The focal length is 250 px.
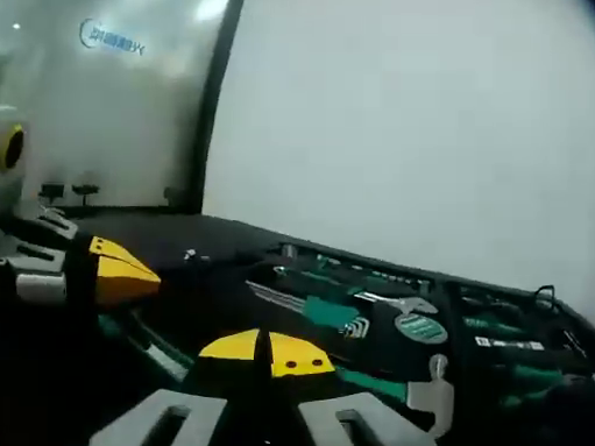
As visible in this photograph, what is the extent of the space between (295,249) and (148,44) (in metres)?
0.77

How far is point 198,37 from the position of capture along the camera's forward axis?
67.3cm

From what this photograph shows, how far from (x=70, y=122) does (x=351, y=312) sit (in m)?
0.76

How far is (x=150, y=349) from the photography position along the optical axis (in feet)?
0.36

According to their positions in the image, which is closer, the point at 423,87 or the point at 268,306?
the point at 268,306

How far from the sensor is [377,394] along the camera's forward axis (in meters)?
0.11

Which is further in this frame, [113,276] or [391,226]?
[391,226]

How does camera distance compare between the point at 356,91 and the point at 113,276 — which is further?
the point at 356,91

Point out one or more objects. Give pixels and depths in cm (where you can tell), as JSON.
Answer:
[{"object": "toolbox", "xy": [550, 303]}, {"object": "silvery fitting", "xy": [434, 386], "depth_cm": 11.4}]

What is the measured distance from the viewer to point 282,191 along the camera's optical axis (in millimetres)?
714

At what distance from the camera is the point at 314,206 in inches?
26.46

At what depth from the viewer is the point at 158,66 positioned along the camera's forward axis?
58.8cm

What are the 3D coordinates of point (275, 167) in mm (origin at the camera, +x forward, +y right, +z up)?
(718, -64, 167)

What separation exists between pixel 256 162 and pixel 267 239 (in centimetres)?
28.2

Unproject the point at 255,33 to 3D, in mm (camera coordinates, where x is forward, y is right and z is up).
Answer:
(724, -135, 725)

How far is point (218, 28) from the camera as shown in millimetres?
731

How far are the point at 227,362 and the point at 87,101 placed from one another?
750mm

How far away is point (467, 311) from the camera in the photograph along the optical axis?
23.4cm
